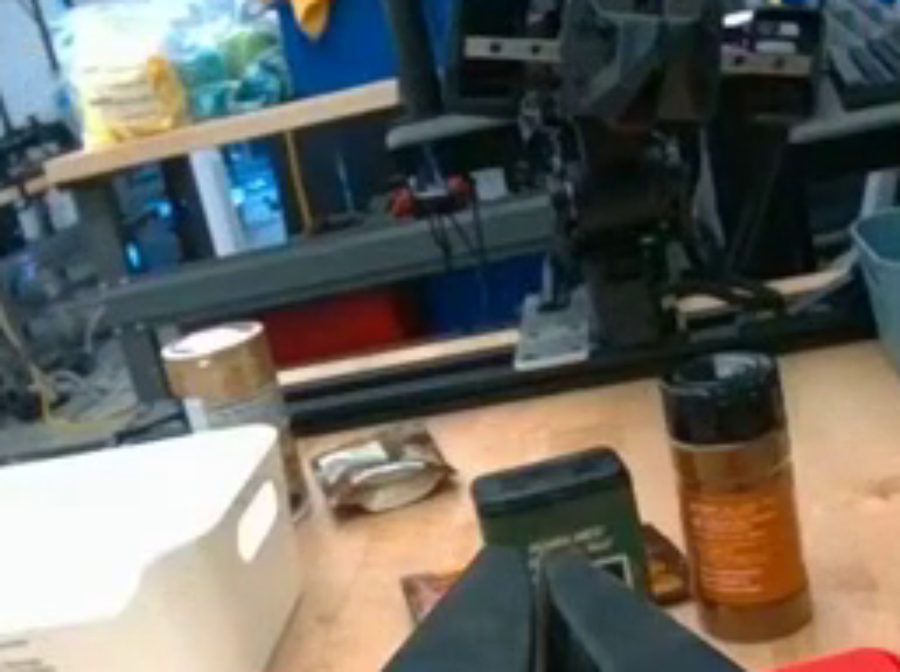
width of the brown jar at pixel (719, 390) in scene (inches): 1.7
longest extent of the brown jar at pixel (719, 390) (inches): 4.4
